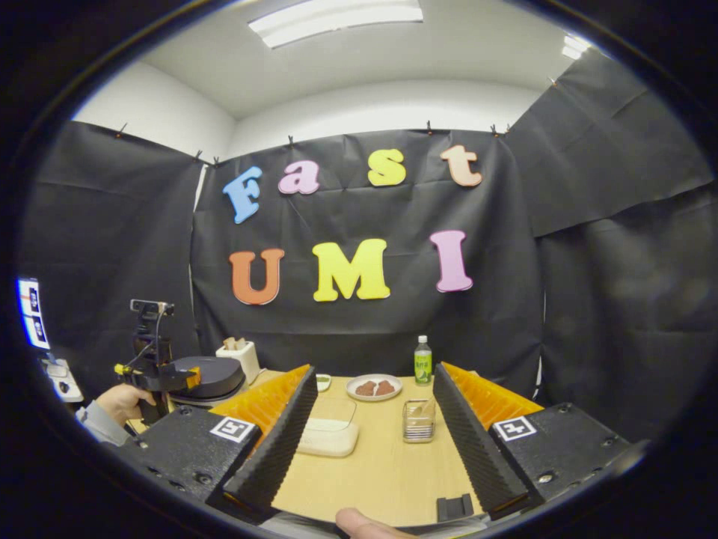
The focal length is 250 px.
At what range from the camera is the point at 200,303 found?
1.069m

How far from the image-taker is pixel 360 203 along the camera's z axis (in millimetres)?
1085

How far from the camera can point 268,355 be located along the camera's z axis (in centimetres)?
103.0

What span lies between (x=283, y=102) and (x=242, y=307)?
222.2 cm

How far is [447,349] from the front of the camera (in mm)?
948

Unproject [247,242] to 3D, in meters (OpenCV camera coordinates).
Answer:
(-0.564, -0.158, 1.114)

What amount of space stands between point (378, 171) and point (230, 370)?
110.0 centimetres

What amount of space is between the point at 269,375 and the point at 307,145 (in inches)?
51.70

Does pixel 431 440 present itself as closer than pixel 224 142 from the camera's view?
Yes

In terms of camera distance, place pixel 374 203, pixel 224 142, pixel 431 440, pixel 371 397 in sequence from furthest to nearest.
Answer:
pixel 224 142, pixel 374 203, pixel 371 397, pixel 431 440

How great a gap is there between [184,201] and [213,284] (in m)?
0.568

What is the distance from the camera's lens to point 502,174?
0.947 metres

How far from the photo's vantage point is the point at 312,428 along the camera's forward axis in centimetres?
46.7

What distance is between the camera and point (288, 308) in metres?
1.059

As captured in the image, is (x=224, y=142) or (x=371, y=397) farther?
(x=224, y=142)

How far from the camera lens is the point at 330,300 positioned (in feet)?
3.447

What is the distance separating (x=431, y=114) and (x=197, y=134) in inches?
75.45

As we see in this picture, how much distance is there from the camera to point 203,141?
146.9cm

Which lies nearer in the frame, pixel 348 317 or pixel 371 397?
pixel 371 397

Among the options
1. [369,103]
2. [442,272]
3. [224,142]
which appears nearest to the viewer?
[442,272]

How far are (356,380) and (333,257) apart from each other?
607 millimetres

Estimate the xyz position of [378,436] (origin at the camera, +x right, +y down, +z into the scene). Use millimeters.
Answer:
(41, 457, 444)

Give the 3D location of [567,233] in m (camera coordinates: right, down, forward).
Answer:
(0.831, -0.170, 0.673)
